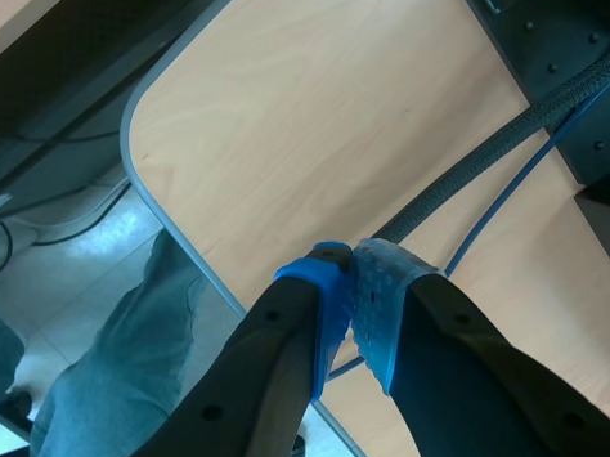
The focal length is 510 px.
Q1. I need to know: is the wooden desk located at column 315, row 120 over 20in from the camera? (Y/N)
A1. N

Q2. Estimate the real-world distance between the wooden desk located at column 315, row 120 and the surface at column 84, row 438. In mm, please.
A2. approx. 467mm

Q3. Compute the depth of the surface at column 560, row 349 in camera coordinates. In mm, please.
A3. approx. 365mm

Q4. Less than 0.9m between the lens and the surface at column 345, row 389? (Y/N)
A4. Y

